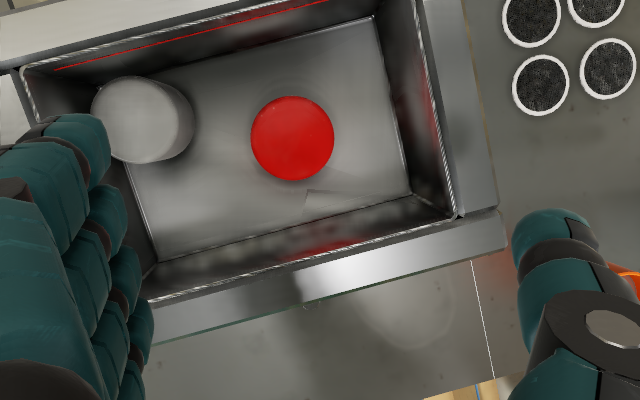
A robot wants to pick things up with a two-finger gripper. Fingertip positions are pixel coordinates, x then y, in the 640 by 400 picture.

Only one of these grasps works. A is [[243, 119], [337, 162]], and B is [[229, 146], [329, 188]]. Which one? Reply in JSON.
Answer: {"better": "A", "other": "blocked"}

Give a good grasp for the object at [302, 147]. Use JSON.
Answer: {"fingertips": [[239, 143], [343, 132]]}

